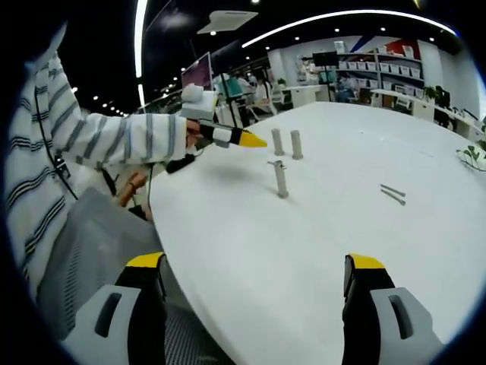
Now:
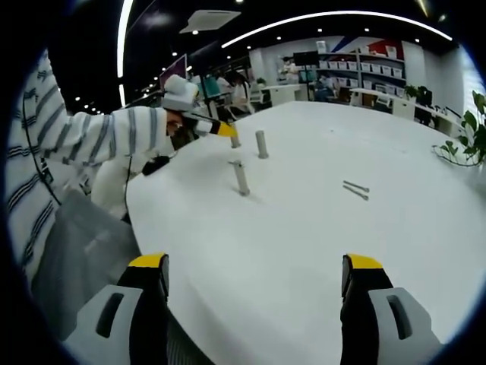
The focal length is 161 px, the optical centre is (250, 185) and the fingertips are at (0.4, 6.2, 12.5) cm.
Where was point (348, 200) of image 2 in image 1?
[386, 205]
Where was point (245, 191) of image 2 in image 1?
[284, 193]
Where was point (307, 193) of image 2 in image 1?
[347, 197]
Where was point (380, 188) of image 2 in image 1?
[416, 193]
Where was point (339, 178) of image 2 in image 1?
[376, 182]
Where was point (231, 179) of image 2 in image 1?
[270, 181]
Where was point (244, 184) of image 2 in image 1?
[283, 186]
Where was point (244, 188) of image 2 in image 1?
[283, 191]
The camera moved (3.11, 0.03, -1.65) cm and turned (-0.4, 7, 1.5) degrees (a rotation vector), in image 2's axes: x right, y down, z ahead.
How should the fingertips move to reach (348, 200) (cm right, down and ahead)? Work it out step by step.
Same point in image 1: (386, 205)
Lens distortion: too large to triangulate
Depth ≈ 22.1 cm
Right of the camera ≈ 15.5 cm
Down from the camera ≈ 2.4 cm
From the fingertips = (right, down, depth) − fingertips = (15.5, 2.4, 22.1) − (0.4, 6.2, 12.5) = (15.1, -3.8, 9.6) cm
Would the fingertips close on that exact spot? no
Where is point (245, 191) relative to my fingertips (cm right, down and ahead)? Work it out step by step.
Same point in image 1: (284, 193)
Lens distortion: small
With the camera's turn undone = (284, 193) rotated by (0.4, -7, -1.5) degrees = (264, 191)
Parallax in x = 264 − 245 = 19 px
Pixels from centre = 264 − 250 = 14 px
Depth = (focal length × move right − pixels from centre × move ahead) / parallax = (161 × 3.11 − 14 × (-1.65)) / 19 = (500.71 − (-23.1)) / 19 = 523.81 / 19 = 27.6 cm
Right of the camera = (x − centre x) × depth / focal length = (245 − 250) × 27.6 / 161 = -0.9 cm
Down from the camera = (y − centre y) × depth / focal length = (191 − 185) × 27.6 / 161 = 1.0 cm
From the fingertips = (right, down, depth) − fingertips = (-0.9, 1.0, 27.6) − (0.4, 6.2, 12.5) = (-1.3, -5.2, 15.1) cm
Would the fingertips close on that exact spot? no
